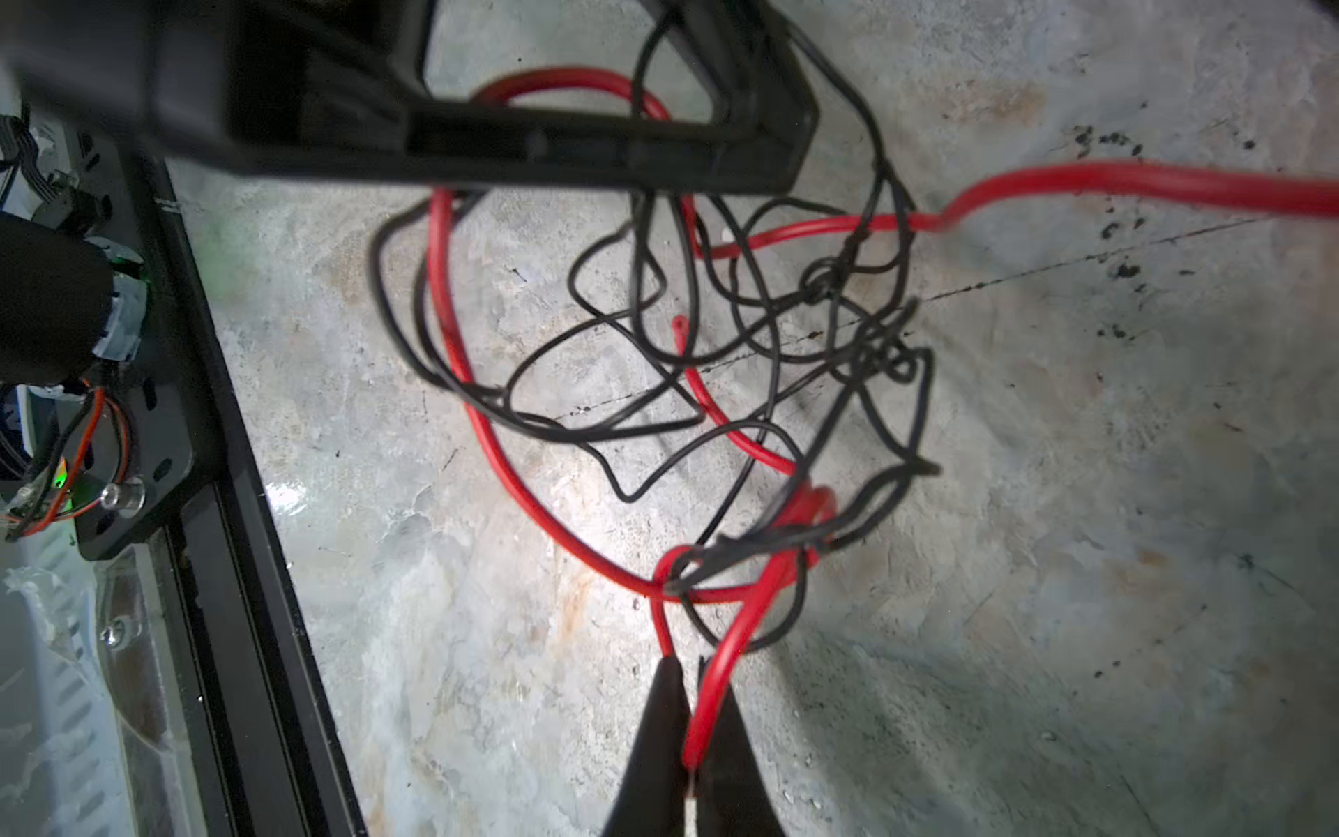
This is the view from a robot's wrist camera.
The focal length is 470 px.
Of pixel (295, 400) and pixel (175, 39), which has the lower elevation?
pixel (295, 400)
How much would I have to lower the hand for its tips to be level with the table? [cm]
3.8 cm
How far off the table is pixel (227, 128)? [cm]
11.1 cm
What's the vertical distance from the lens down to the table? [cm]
13.6 cm
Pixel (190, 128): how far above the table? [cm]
11.2 cm
